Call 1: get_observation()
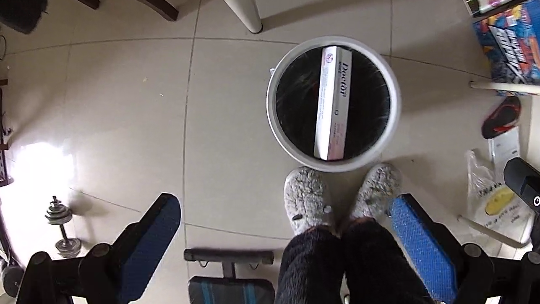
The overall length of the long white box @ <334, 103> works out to 8.4 inches.
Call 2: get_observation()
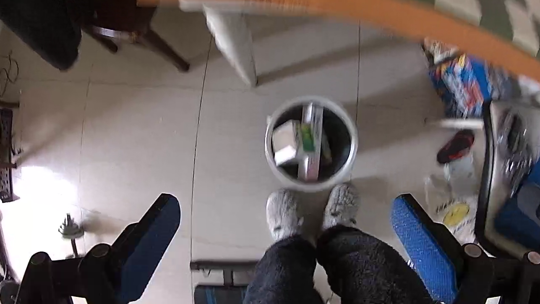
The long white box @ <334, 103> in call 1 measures 2.3 inches across.
